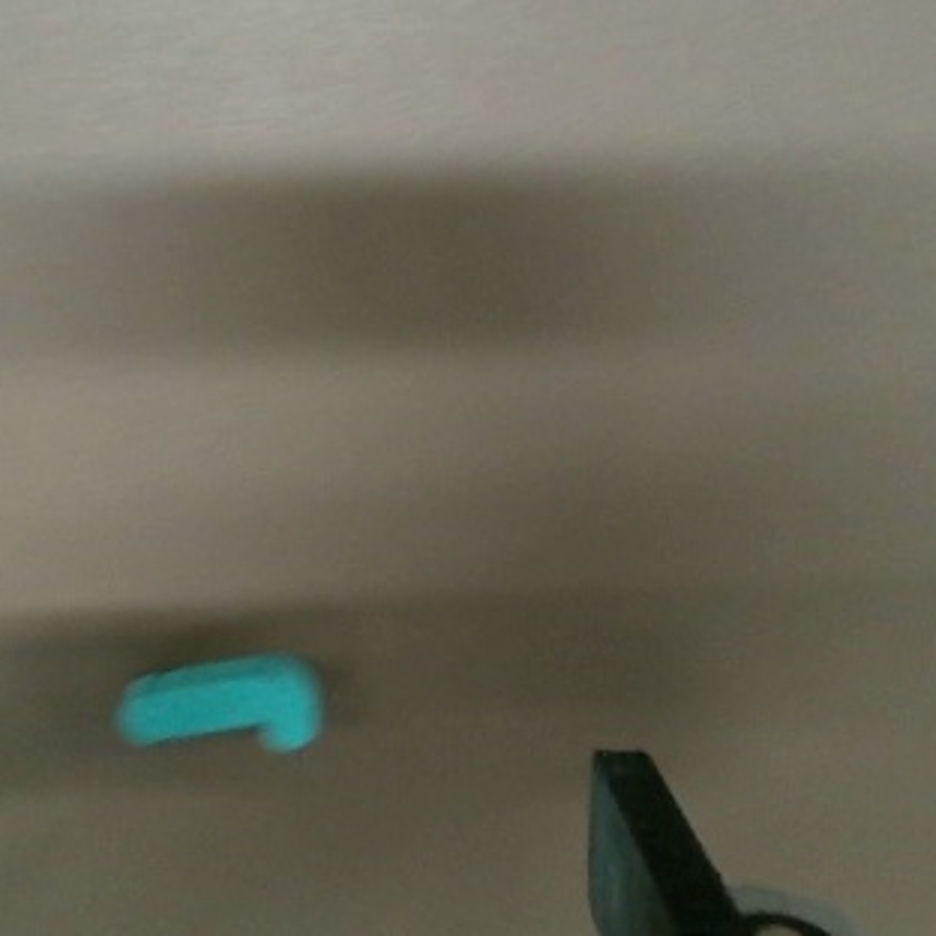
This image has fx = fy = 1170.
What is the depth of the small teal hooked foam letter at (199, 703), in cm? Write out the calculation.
Physical size ≈ 3.5 cm
Opposite edges: (121, 703), (322, 703)
Apparent size = 322 − 121 = 201 px
Depth = focal length × physical size / apparent size = 1170 × 3.5 / 201 = 20.4 cm
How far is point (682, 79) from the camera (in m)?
0.186
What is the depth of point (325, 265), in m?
0.193
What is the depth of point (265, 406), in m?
0.198
